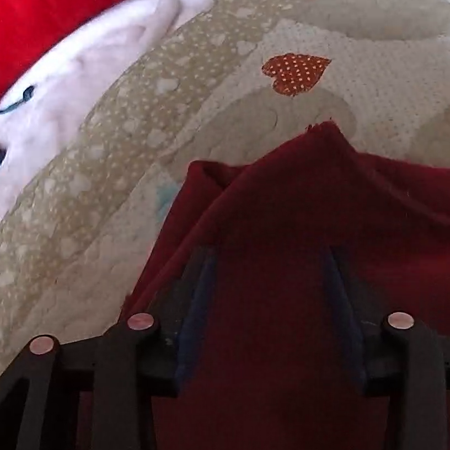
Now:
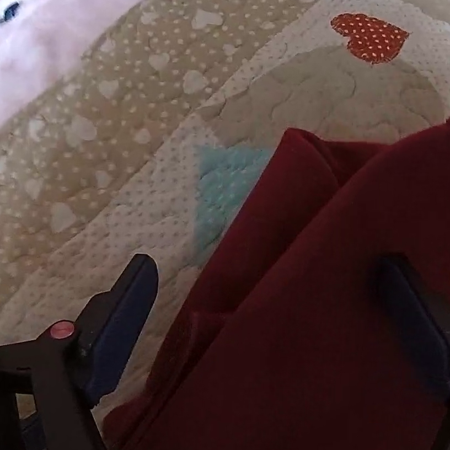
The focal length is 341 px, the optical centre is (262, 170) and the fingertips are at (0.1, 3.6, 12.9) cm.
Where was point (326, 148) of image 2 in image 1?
[230, 172]
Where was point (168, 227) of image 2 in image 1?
[137, 247]
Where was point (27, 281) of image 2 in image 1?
[44, 295]
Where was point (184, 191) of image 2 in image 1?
[148, 220]
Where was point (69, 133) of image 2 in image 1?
[72, 186]
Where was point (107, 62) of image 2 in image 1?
[95, 131]
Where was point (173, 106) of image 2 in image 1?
[141, 158]
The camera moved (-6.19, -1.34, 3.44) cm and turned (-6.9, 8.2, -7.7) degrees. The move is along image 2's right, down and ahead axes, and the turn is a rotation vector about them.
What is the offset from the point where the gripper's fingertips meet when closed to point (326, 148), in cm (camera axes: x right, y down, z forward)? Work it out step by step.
In image 1: (230, 172)
Lens distortion: small
Corrected for the turn = (230, 172) rotated by (6.9, -8.2, 7.7) degrees = (182, 123)
Parallax in x = 182 - 326 = -144 px
Pixels from centre = 182 - 262 = -80 px
Depth = (focal length * move right - pixels from centre * move ahead) / parallax = (341 * (-6.19) - (-80) * 3.44) / (-144) = (-2110.79 - (-275.2)) / (-144) = -1835.59 / (-144) = 12.7 cm
Right of the camera = (x - centre x) * depth / focal length = (326 - 262) * 12.7 / 341 = 2.4 cm
Down from the camera = (y - centre y) * depth / focal length = (148 - 170) * 12.7 / 341 = -0.8 cm
From the fingertips = (right, down, depth) - fingertips = (2.4, -0.8, 12.7) - (0.1, 3.6, 12.9) = (2.3, -4.4, -0.2) cm
Between the fingers? no
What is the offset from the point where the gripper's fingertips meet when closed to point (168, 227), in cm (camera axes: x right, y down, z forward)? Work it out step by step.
In image 1: (137, 247)
Lens distortion: too large to triangulate
Estimated depth ≈ 14.0 cm
Right of the camera ≈ -4.0 cm
Down from the camera ≈ 2.4 cm
From the fingertips = (right, down, depth) - fingertips = (-4.0, 2.4, 14.0) - (0.1, 3.6, 12.9) = (-4.1, -1.2, 1.1) cm
Between the fingers? maybe
